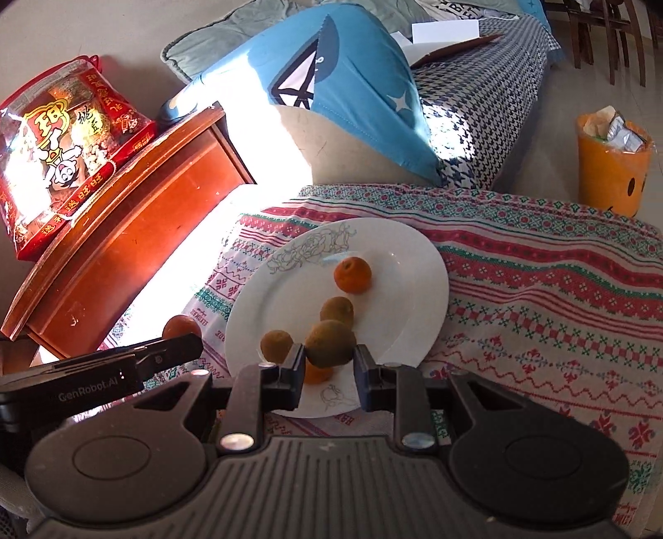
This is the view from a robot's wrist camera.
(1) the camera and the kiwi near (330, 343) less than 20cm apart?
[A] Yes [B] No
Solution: A
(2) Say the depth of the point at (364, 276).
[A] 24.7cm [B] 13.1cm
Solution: A
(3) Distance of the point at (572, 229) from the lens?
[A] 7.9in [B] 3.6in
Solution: A
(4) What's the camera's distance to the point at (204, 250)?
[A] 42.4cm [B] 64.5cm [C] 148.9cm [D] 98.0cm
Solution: A
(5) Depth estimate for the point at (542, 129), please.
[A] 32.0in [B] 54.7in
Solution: A
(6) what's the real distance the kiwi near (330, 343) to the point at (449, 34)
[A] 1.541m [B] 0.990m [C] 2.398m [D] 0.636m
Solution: B
